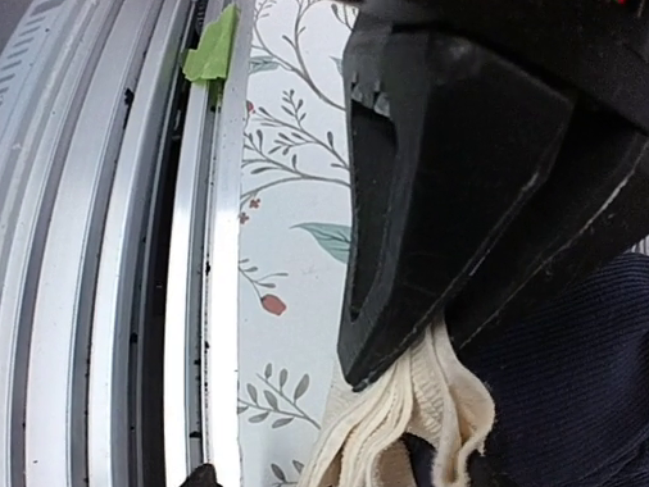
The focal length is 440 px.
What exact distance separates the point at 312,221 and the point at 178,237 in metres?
0.060

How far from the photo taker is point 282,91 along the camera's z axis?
178 mm

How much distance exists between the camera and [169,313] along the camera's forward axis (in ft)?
0.523

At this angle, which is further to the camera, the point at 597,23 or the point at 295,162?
the point at 295,162

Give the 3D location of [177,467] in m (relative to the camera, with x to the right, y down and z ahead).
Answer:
(-0.053, 0.079, 0.135)

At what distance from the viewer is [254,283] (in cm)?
14.3

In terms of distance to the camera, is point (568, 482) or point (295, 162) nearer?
point (568, 482)

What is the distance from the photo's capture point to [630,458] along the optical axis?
0.095 metres

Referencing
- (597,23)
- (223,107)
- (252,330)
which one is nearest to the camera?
(597,23)

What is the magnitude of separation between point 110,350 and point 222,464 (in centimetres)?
5.4

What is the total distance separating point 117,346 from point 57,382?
2.8cm

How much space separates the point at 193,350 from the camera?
154mm

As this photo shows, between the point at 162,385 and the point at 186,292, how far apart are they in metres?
0.037

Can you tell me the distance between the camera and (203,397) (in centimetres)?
14.7

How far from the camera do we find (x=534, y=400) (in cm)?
10.9

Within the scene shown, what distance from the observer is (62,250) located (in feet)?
0.499

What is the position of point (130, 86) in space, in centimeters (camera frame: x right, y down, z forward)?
(-9.4, -7.6, 18.8)

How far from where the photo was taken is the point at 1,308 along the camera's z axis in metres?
0.142

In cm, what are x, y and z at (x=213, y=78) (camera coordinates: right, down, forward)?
(-5.6, -8.3, 20.5)

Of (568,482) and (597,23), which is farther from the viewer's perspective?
(568,482)

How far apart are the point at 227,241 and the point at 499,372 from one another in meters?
0.099

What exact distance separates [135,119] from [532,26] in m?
0.175

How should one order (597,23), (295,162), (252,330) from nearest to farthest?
(597,23) → (252,330) → (295,162)
